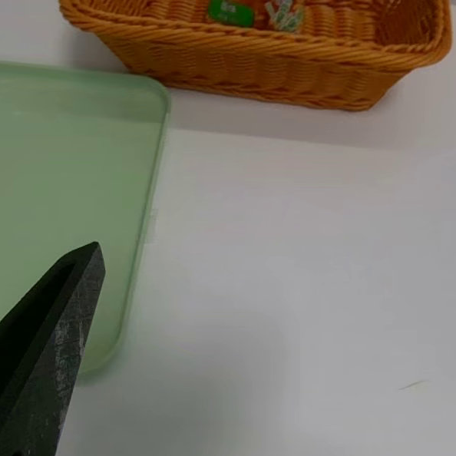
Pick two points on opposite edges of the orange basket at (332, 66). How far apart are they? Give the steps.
Physical size ≈ 25.3 cm
Edges: (117, 55), (444, 55)
Size in pixels = 444 - 117 = 327 px
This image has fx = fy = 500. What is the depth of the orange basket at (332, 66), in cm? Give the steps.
Depth = focal length × physical size / size in pixels = 500 × 25.3 / 327 = 38.7 cm
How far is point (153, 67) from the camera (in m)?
0.418
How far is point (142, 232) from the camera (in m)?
0.376
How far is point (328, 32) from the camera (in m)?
0.481
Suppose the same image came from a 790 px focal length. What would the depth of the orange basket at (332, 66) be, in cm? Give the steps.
Depth = focal length × physical size / size in pixels = 790 × 25.3 / 327 = 61.1 cm
